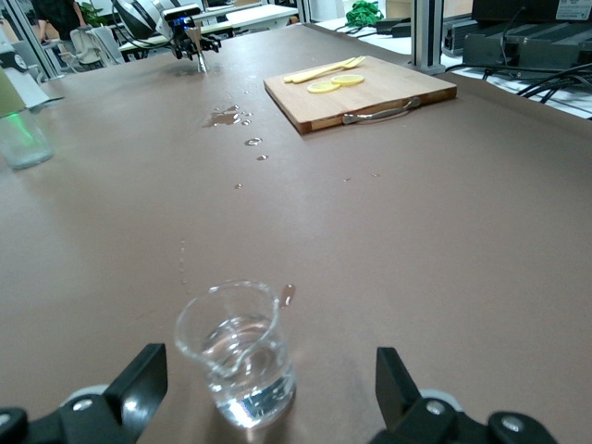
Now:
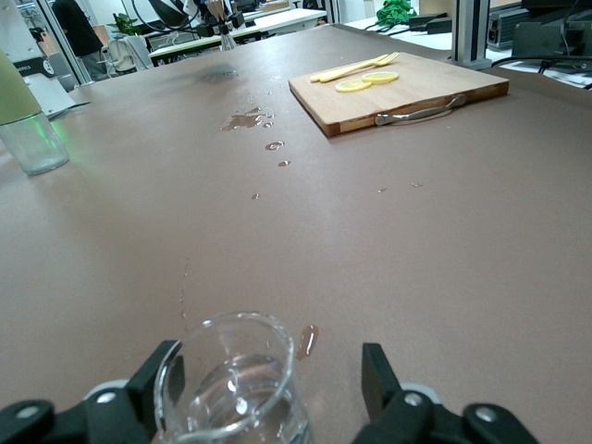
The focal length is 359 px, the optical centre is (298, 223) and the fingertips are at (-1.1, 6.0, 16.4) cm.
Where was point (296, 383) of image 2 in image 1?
[280, 327]
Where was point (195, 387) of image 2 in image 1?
[204, 339]
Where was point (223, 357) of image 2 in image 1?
[224, 316]
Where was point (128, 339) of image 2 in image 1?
[138, 302]
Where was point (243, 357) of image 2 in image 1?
[240, 316]
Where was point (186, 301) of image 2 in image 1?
[185, 271]
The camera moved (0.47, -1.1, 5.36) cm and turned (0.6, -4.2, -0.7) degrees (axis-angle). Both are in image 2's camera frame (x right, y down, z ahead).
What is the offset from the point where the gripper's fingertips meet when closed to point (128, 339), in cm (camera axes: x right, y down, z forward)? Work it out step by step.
Match in image 1: (138, 302)
Lens distortion: small
Without the rotation = (138, 302) rotated by (-0.6, 4.2, 0.7) degrees = (167, 302)
Shift in x = 167 - 128 = 39 px
Pixels from centre = 167 - 298 = -131 px
Depth = (focal length * move right - pixels from centre * move ahead) / shift = (359 * 0.47 - (-131) * 5.36) / 39 = (168.73 - (-702.16)) / 39 = 870.89 / 39 = 22.3 cm
Right of the camera: about -10.7 cm
Down from the camera: about 7.3 cm
Offset = (right, down, depth) - fingertips = (-10.7, 7.3, 22.3) - (-1.1, 6.0, 16.4) = (-9.6, 1.3, 5.9) cm
If I closed now, would that point be between the fingertips? no
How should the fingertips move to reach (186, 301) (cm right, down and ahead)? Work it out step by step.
Match in image 1: (185, 271)
Lens distortion: small
Without the rotation = (185, 271) rotated by (-0.6, 4.2, 0.7) degrees = (213, 273)
Shift in y = 273 - 301 = -28 px
Pixels from centre = 273 - 223 = 50 px
Depth = (focal length * move down - pixels from centre * move ahead) / shift = (359 * (-1.1) - 50 * 5.36) / (-28) = (-394.9 - 268) / (-28) = -662.9 / (-28) = 23.7 cm
Right of the camera = (x - centre x) * depth / focal length = (186 - 298) * 23.7 / 359 = -7.4 cm
Down from the camera = (y - centre y) * depth / focal length = (301 - 223) * 23.7 / 359 = 5.1 cm
Offset = (right, down, depth) - fingertips = (-7.4, 5.1, 23.7) - (-1.1, 6.0, 16.4) = (-6.3, -0.9, 7.3) cm
If I closed now, would that point be between the fingertips? no
